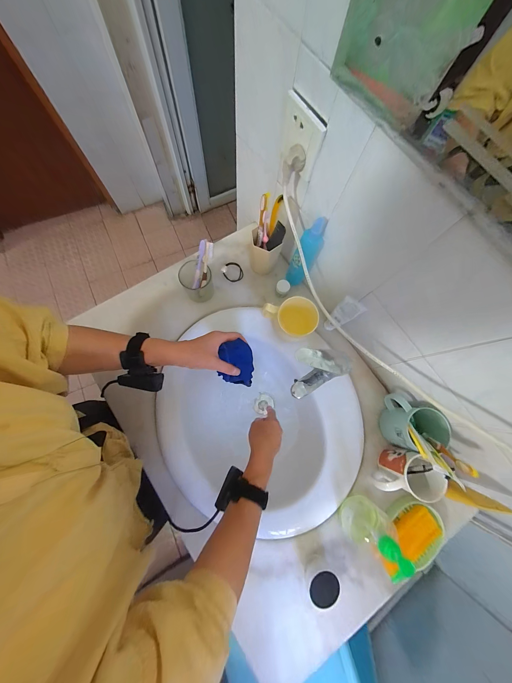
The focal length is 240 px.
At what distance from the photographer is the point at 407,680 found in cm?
84.0

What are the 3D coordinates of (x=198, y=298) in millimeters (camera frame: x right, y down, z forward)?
(-146, -110, 602)

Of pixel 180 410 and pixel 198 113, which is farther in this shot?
pixel 198 113

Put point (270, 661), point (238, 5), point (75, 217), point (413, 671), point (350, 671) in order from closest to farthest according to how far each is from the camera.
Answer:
point (238, 5)
point (270, 661)
point (350, 671)
point (413, 671)
point (75, 217)

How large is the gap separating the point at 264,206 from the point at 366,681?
4.262ft

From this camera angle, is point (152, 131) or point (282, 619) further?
point (152, 131)

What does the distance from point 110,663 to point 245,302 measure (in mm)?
567

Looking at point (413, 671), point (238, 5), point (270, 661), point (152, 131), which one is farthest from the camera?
point (152, 131)

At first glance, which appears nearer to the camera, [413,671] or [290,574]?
[290,574]

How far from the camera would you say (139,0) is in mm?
683

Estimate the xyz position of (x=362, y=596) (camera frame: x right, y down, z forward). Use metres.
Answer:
(0.218, 0.520, 0.483)

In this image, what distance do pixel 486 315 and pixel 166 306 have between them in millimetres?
598

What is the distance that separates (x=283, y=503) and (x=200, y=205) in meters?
1.677

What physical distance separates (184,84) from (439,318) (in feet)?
4.106

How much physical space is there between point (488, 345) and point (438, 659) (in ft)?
4.195

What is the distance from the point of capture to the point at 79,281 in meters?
1.424

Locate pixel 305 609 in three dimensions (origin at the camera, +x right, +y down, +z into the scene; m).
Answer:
(0.097, 0.527, 0.465)

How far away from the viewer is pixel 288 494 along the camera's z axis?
19.68 inches

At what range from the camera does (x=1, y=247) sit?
54.65 inches

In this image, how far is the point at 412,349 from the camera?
448 mm

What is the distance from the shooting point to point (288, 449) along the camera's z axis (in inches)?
22.94

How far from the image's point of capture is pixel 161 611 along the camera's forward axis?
0.250 meters

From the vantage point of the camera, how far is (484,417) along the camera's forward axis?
0.388 m
